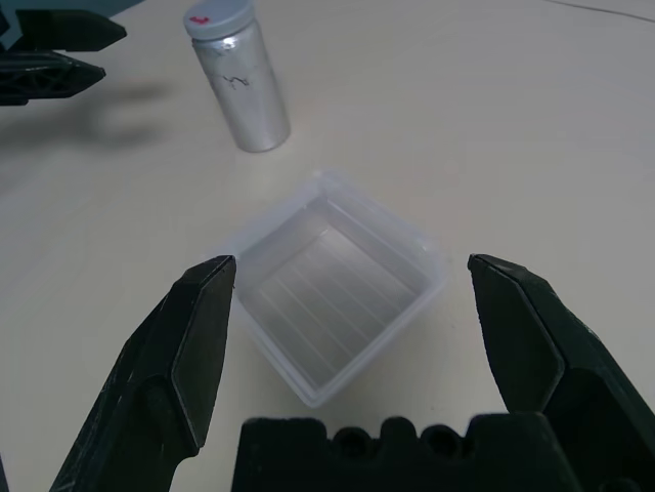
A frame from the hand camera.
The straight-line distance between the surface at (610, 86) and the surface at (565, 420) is 34.6 cm.
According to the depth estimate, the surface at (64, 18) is 33.1 cm from the camera.
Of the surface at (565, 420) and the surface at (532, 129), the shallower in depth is the surface at (565, 420).
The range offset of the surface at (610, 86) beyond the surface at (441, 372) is 11.0 cm.
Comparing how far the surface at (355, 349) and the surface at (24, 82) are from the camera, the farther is the surface at (24, 82).
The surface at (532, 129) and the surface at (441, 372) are 21.0 cm apart.
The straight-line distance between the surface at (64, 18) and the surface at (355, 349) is 35.1 cm.
